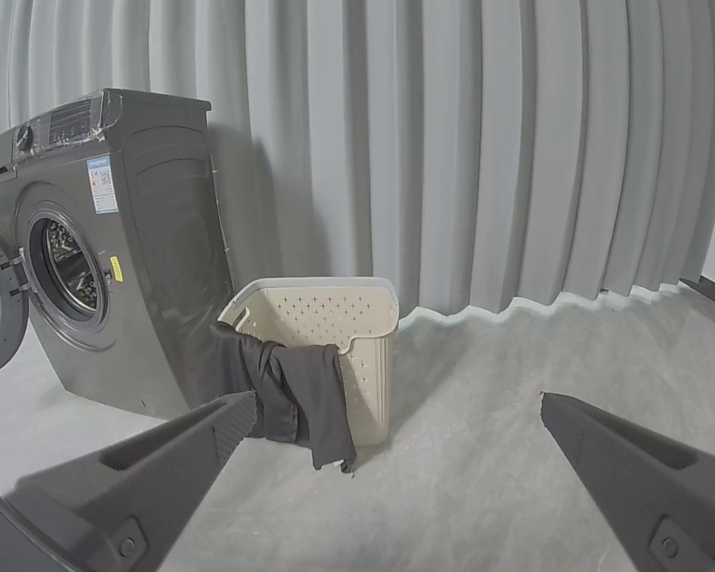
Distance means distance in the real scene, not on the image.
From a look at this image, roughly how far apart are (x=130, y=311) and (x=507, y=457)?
37.23 inches

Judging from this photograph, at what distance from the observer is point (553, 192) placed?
967mm

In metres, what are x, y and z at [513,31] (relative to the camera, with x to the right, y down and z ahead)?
(0.498, -0.825, 0.713)

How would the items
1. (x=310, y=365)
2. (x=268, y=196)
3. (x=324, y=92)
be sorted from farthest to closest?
(x=268, y=196)
(x=324, y=92)
(x=310, y=365)

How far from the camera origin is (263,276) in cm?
122.7

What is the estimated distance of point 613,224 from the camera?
974 mm

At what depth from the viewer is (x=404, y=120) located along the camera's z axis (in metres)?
0.888

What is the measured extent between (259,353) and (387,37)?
0.964m

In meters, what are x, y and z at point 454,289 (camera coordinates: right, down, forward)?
(0.373, 0.017, 1.156)

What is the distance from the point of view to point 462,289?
1166 mm

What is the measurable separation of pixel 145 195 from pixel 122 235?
10.4 centimetres

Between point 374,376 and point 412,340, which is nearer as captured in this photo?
point 374,376

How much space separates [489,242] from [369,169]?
1.706ft

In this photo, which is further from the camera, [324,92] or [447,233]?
[447,233]

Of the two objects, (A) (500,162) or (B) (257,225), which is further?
(B) (257,225)

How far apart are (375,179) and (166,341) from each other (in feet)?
2.618

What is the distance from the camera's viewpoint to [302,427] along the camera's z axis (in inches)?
24.13

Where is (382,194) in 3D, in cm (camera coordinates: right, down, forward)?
(8.6, -31.5, 103.0)

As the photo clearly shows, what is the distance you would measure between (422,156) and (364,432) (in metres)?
0.857

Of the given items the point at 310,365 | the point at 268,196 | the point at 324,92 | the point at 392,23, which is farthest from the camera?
the point at 268,196

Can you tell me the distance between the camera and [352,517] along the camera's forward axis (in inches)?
23.04

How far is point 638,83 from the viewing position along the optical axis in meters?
0.712

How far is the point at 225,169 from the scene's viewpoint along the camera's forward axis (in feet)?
3.250
